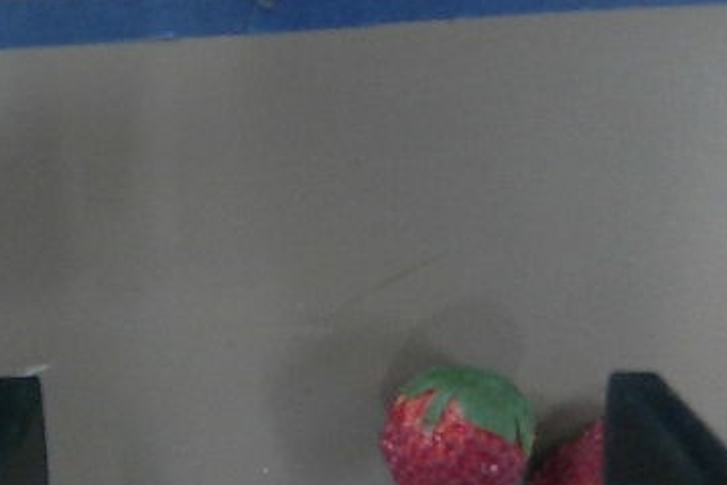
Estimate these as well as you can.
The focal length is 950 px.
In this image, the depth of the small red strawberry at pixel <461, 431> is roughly 19.6 centimetres.
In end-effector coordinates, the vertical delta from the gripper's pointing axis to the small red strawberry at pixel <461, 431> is 2.2 centimetres down.
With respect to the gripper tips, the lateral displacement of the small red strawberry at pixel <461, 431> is 3.1 centimetres to the right.
